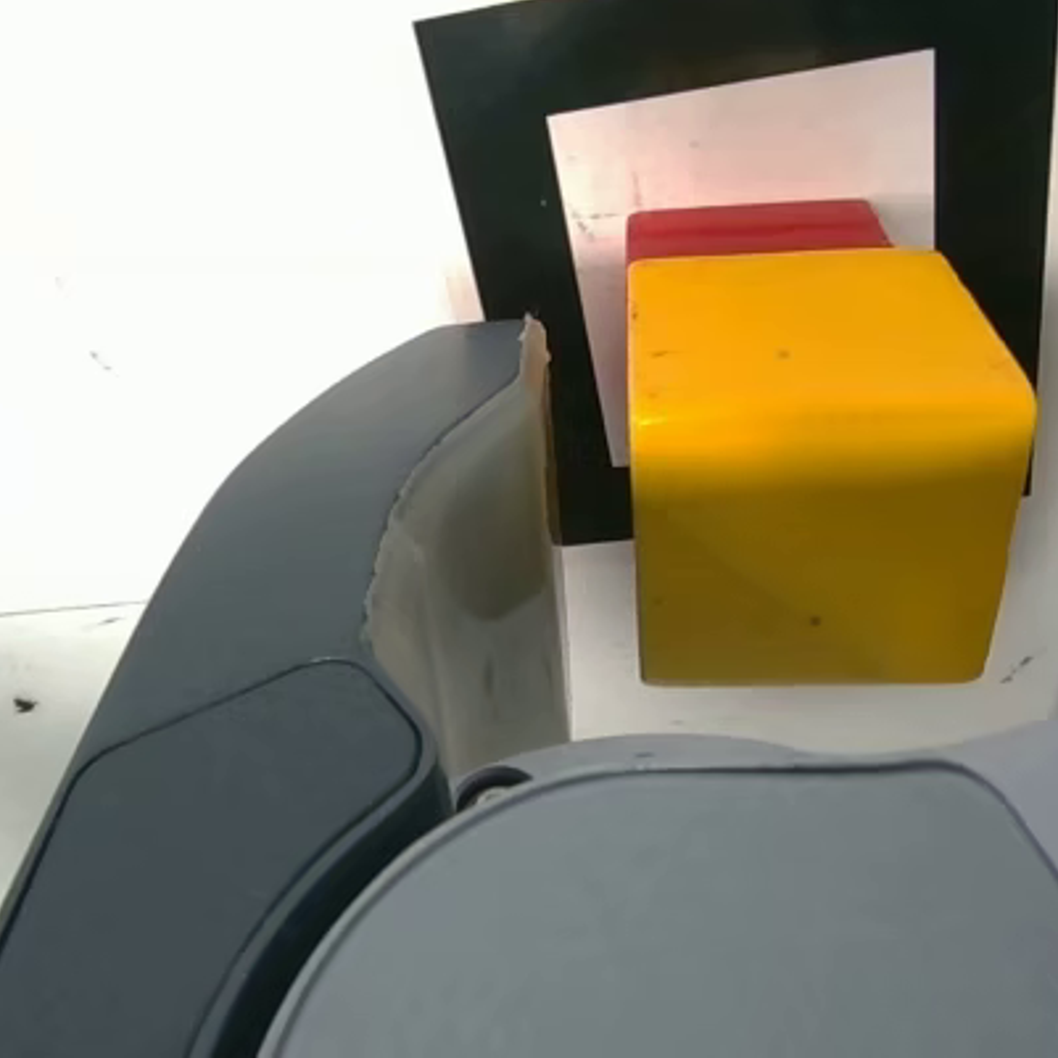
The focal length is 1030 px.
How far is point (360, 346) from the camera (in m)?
0.19
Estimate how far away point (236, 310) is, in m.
0.19
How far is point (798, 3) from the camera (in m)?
0.16
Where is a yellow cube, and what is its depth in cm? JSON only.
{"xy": [832, 410], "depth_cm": 10.7}
